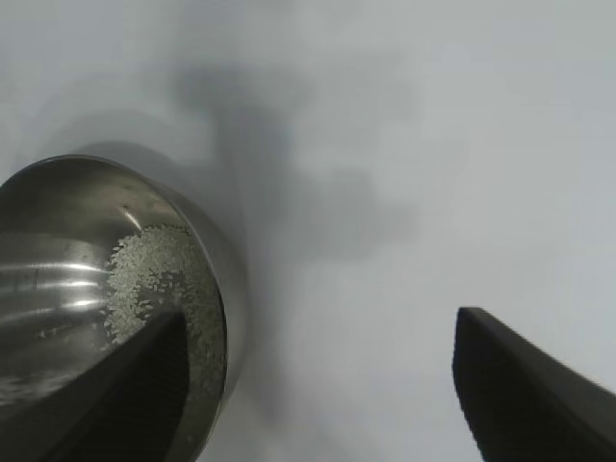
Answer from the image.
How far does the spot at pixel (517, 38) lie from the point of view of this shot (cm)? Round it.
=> 29
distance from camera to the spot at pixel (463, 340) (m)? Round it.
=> 0.11
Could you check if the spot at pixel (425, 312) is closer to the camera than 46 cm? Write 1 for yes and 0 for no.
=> 1
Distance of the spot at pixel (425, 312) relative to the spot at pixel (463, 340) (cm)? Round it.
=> 19
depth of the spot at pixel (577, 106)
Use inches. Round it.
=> 11
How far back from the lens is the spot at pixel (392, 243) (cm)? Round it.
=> 31
